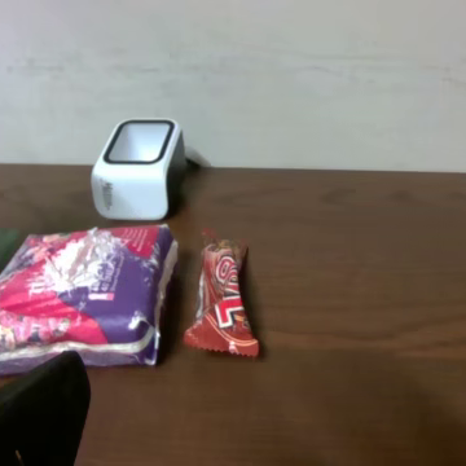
does the tool need to go right to center on the white barcode scanner
True or false?
false
What distance along the pointing axis separates the jaws from the white barcode scanner, in m?
around 0.377 metres
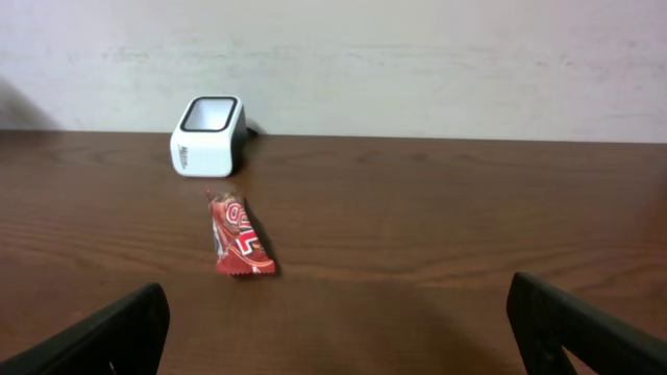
does the tool need to go right to center on the white barcode scanner
True or false?
false
What distance along the pointing axis separates the jaws from the white barcode scanner, in m?
around 0.373 metres
